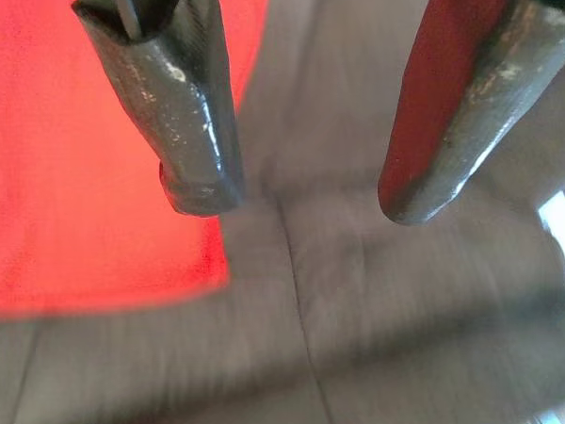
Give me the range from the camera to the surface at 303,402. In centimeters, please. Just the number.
56.4

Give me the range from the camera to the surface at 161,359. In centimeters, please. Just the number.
53.0

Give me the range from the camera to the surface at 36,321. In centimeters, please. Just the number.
48.5

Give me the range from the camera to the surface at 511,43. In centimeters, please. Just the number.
5.5

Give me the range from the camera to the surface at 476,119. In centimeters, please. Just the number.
6.2

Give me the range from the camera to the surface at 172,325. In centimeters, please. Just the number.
54.5

